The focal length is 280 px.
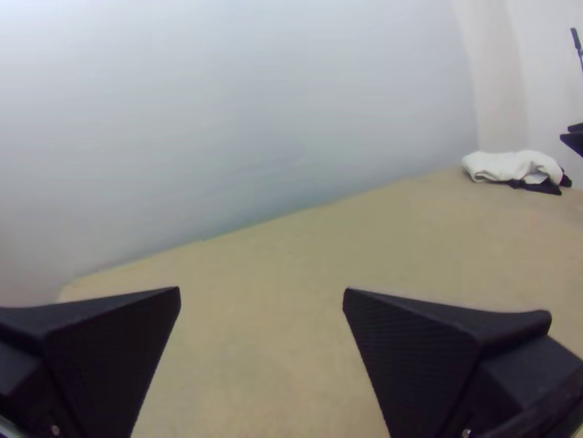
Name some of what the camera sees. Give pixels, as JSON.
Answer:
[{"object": "white cloth", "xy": [511, 166]}]

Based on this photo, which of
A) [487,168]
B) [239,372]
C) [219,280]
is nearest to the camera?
[239,372]

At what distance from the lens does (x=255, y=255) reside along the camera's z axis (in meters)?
0.411

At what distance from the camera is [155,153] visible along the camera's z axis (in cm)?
50.1

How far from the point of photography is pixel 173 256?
44.0cm

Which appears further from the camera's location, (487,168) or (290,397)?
(487,168)

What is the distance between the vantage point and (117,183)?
48.0cm

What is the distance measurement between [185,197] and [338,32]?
22.09 inches

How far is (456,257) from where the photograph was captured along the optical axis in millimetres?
326

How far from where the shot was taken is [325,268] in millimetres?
353

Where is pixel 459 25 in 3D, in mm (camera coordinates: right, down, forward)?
(753, -821, 822)

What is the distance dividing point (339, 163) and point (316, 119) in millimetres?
129

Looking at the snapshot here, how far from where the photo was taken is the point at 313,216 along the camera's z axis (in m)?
0.529

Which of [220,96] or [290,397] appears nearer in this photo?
[290,397]

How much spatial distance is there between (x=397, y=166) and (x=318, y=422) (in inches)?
30.31

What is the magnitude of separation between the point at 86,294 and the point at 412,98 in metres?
0.965

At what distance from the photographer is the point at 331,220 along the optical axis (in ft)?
1.642

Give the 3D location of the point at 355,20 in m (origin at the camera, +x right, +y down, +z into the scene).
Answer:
(0.192, -0.539, 0.612)
